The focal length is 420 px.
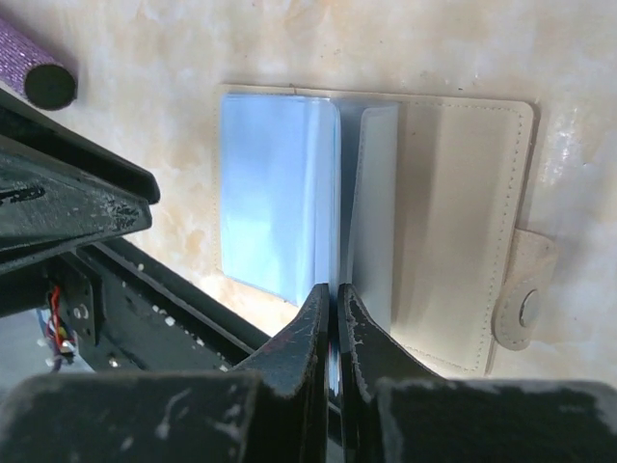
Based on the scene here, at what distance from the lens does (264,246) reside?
205 millimetres

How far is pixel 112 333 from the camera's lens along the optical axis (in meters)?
0.375

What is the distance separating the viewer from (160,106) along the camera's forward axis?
0.863ft

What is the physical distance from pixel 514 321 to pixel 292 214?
0.326 ft

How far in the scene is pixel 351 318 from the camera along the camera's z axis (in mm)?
104

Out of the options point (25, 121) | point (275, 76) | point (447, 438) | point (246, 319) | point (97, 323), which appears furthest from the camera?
point (97, 323)

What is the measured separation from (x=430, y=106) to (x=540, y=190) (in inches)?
1.93

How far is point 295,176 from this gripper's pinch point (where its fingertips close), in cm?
5.7

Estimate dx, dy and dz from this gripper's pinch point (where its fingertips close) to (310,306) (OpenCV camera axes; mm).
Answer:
(-9, -1, -32)

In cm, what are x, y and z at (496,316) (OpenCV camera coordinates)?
(7.0, 3.2, 14.8)

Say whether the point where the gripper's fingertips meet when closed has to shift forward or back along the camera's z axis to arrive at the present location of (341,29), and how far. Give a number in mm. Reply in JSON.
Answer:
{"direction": "forward", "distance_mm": 20}

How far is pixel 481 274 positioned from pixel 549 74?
2.78 inches

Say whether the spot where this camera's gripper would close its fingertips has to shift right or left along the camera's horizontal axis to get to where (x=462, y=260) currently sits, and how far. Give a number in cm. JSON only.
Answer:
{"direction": "right", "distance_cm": 4.8}

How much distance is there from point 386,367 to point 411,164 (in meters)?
0.101

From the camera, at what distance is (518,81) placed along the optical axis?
0.129 meters

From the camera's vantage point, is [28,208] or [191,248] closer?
[28,208]

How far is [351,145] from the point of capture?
0.148 metres

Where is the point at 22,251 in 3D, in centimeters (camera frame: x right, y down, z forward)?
(-10.2, 0.7, 15.9)

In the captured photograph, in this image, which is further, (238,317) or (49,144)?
(238,317)

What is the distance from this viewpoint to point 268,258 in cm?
20.6

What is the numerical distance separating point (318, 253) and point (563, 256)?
0.091 m

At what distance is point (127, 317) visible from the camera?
0.350 metres

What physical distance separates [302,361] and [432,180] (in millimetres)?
99

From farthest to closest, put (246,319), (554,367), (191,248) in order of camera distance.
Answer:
1. (191,248)
2. (246,319)
3. (554,367)

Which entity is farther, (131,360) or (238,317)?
(131,360)

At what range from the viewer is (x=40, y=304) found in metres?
0.413

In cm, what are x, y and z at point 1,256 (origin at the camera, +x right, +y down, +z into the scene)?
(-10.9, 0.9, 15.8)
